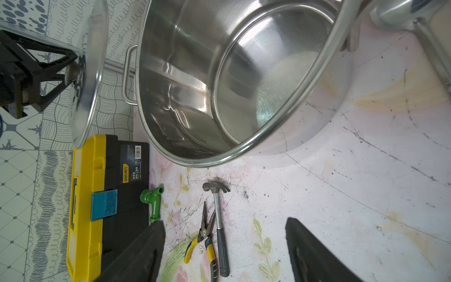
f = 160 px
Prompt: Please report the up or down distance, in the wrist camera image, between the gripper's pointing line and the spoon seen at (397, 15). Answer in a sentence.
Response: Nudge it 122 mm up.

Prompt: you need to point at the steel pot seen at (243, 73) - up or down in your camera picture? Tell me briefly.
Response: Up from the camera's view.

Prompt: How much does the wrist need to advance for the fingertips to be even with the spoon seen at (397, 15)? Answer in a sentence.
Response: That'd be 145 mm.

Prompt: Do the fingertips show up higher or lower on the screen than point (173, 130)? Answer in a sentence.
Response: In the shot, the fingertips appear lower than point (173, 130).

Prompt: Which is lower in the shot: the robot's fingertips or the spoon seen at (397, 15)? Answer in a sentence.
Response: In the shot, the robot's fingertips appear lower than the spoon seen at (397, 15).

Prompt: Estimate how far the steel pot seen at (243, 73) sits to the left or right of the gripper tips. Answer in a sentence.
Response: My estimate is 38 mm right.

